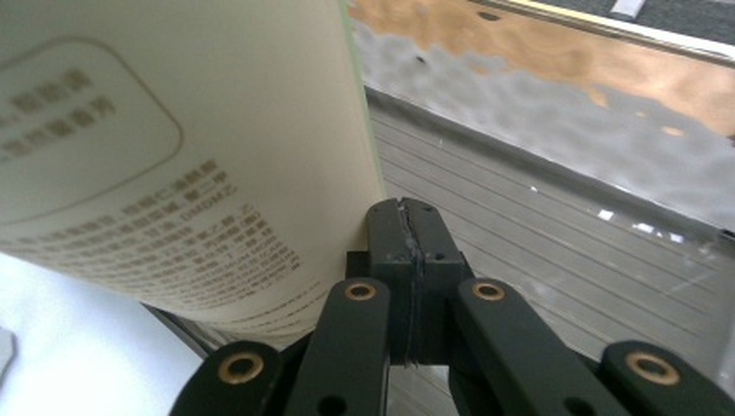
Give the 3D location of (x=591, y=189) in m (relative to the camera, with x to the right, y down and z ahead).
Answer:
(0.107, -0.009, 0.177)

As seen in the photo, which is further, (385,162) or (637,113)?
(385,162)

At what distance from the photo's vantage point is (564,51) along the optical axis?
0.138 metres

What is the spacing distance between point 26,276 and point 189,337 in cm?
11.0

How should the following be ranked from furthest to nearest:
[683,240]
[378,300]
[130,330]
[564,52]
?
1. [130,330]
2. [683,240]
3. [564,52]
4. [378,300]

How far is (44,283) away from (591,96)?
11.07 inches

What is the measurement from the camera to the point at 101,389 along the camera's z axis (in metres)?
0.170

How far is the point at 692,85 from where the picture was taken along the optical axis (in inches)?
4.89

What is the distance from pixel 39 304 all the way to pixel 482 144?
0.248 meters

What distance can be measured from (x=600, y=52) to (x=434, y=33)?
6.8cm

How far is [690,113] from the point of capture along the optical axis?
5.17 inches

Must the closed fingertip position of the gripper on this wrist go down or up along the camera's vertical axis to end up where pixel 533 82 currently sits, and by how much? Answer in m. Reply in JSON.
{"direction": "up", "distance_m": 0.062}

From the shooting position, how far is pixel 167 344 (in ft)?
0.576

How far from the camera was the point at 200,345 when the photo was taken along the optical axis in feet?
0.565

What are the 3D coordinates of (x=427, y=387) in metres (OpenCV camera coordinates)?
(0.025, 0.072, 0.151)

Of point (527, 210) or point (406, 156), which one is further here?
point (406, 156)

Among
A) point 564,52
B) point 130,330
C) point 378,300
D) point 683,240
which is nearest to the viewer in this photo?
point 378,300

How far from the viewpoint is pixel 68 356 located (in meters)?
0.180

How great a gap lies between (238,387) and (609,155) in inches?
6.89

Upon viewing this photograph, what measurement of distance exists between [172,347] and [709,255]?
23.9 cm

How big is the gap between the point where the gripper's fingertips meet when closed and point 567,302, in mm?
93

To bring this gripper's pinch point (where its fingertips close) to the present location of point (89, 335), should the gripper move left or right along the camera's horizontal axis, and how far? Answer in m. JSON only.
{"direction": "left", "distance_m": 0.145}

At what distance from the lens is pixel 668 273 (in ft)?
0.512

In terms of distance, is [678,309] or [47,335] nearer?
[678,309]

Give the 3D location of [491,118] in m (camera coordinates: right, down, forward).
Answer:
(0.064, -0.046, 0.191)

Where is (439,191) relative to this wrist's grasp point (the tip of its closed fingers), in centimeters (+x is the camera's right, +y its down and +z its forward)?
(2.8, -1.7, 7.8)

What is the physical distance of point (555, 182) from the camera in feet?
0.595
